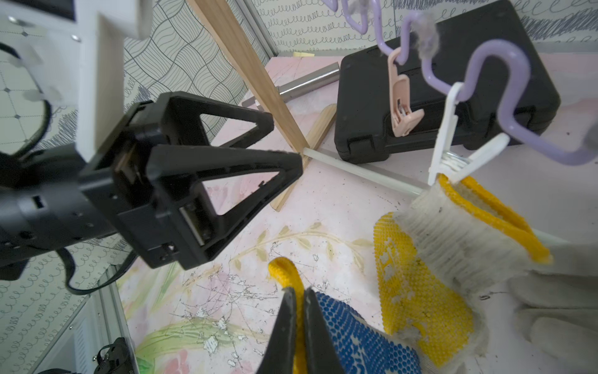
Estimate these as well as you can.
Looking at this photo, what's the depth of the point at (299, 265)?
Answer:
313 mm
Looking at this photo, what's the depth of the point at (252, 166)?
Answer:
113 mm
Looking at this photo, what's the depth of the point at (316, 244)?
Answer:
315 mm
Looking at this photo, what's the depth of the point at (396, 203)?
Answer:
288 mm
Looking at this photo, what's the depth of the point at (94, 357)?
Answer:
392 mm
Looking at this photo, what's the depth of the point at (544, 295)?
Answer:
192 mm
